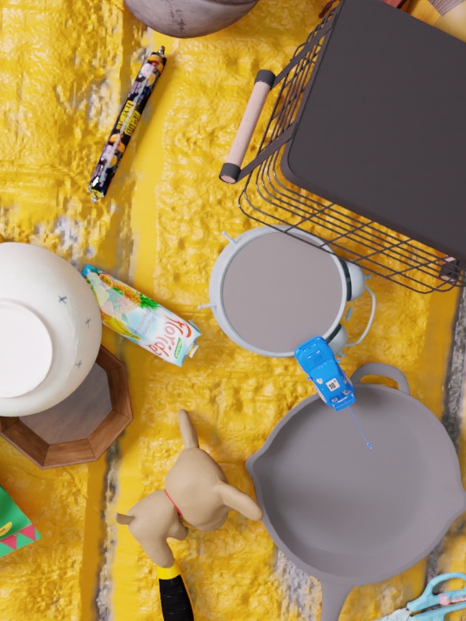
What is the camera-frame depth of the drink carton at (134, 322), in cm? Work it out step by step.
Edge pixels: (81, 273), (196, 341)
Physical size across the line of sight ≈ 12.3 cm
Apparent size = √((196 - 81)² + (341 - 273)²) = 134 px
Focal length ≈ 790 px
Distance from the camera = focal length × physical size / apparent size = 790 × 12.3 / 134 = 72.5 cm
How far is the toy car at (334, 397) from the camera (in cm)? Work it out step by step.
Edge pixels: (304, 342), (372, 447)
Physical size across the line of sight ≈ 11.1 cm
Apparent size = √((372 - 304)² + (447 - 342)²) = 125 px
Distance from the camera = focal length × physical size / apparent size = 790 × 11.1 / 125 = 70.2 cm
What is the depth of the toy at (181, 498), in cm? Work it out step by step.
Edge pixels: (178, 410), (262, 519)
Physical size across the line of sight ≈ 12.4 cm
Apparent size = √((262 - 178)² + (519 - 410)²) = 138 px
Distance from the camera = focal length × physical size / apparent size = 790 × 12.4 / 138 = 71.0 cm
